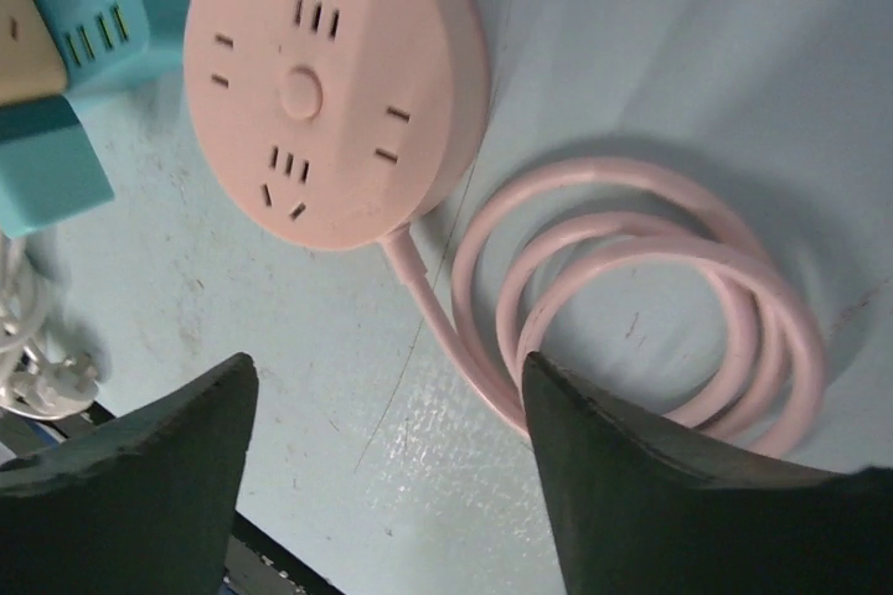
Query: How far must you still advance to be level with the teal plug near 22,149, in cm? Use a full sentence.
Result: The teal plug near 22,149 lies ahead of the gripper tips, along the gripper axis, by 8.5 cm.
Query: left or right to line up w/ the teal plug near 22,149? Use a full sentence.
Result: To bring the tool in line with the teal plug near 22,149, nudge it left.
